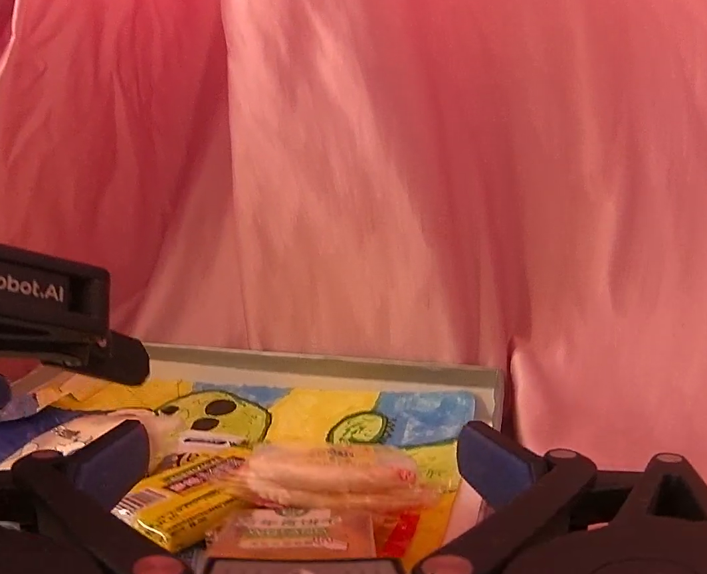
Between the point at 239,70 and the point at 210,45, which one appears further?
the point at 210,45

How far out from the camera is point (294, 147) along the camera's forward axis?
0.305m

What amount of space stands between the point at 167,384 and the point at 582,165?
1.176 feet

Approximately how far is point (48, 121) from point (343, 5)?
0.269 metres

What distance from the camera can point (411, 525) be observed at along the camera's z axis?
0.636ft

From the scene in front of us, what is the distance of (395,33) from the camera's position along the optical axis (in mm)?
276

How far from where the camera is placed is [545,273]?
1.032 feet

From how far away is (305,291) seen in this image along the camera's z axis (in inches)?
13.21

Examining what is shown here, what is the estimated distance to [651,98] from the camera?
11.06 inches

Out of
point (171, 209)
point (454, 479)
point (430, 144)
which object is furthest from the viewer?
point (171, 209)

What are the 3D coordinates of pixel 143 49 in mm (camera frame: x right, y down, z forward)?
(-204, -242, 420)

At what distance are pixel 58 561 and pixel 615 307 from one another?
32.2 cm

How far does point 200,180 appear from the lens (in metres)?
0.432

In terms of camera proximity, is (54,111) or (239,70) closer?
(239,70)

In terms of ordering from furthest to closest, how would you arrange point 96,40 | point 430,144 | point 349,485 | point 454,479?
1. point 96,40
2. point 430,144
3. point 454,479
4. point 349,485

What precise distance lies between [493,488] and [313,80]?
260 mm

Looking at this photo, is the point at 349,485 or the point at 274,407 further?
the point at 274,407

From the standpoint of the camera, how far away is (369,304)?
0.320 metres

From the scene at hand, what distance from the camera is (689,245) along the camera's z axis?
10.58 inches

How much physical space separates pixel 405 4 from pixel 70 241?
362 millimetres

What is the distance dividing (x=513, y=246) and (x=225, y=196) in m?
0.246

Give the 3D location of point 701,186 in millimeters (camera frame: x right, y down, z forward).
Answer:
(236, -69, 267)

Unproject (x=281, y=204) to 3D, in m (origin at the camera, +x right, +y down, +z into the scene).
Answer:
(-0.047, -0.055, 0.321)
